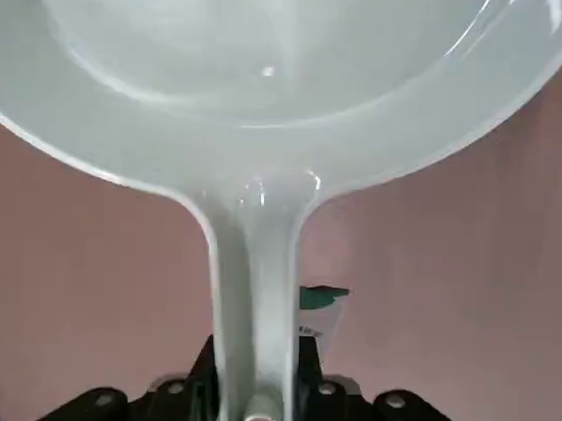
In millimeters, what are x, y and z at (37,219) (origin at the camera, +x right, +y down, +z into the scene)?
(-237, 9, 383)

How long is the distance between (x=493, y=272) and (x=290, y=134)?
0.23m

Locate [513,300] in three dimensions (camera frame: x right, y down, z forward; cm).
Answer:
(18.9, 7.3, 31.5)

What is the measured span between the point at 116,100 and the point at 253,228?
0.269 ft

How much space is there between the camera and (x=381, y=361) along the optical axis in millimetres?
372

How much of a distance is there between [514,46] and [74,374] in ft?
1.81

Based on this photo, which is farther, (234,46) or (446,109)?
(234,46)

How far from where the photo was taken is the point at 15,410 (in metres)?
0.56

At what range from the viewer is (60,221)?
0.38 m

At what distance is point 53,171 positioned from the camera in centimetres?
35.5

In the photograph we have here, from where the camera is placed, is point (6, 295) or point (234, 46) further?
point (6, 295)

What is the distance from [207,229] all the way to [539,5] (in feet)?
0.44

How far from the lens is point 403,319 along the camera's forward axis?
0.34m

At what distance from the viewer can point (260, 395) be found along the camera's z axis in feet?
0.46

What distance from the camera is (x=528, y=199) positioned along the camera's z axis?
27.8cm

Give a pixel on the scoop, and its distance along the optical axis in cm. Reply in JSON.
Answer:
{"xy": [263, 79], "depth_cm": 17.0}

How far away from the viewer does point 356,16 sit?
0.523ft

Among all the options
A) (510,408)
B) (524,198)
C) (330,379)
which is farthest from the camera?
(510,408)
